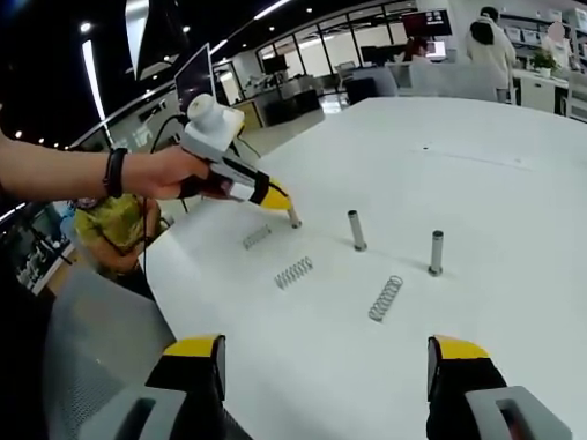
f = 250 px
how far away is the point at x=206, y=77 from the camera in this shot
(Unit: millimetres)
527 millimetres

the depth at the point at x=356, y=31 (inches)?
176.2 inches

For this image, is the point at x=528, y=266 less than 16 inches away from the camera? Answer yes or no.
yes

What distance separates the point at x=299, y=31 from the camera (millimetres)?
4677 millimetres

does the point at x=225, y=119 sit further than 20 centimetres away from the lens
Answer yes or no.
yes

